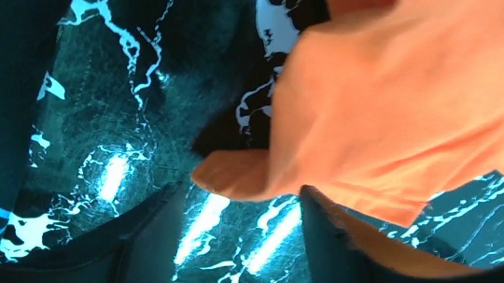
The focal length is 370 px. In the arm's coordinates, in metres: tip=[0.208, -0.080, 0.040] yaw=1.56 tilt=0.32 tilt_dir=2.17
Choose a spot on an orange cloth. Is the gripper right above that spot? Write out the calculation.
Orange cloth: pixel (407, 97)
Where the gripper would land: (227, 154)
Error right in the picture ~ 0.070 m
Error up in the picture ~ 0.034 m
Picture right, in the arm's axes = (cos(yaw), sin(yaw)) = (cos(1.56), sin(1.56)) = (0.011, 1.000)
Picture up, in the arm's axes = (-sin(yaw), cos(yaw)) = (-1.000, 0.011)
Move = error right * picture right + error up * picture up = 0.070 * (0.011, 1.000) + 0.034 * (-1.000, 0.011) = (-0.033, 0.070) m
Target = tip + move = (0.208, -0.080) + (-0.033, 0.070) = (0.175, -0.010) m
Length of the move = sqrt((-0.033)**2 + 0.070**2) = 0.077 m
Lined up (within 0.02 m)? 0.077 >= 0.02, so no
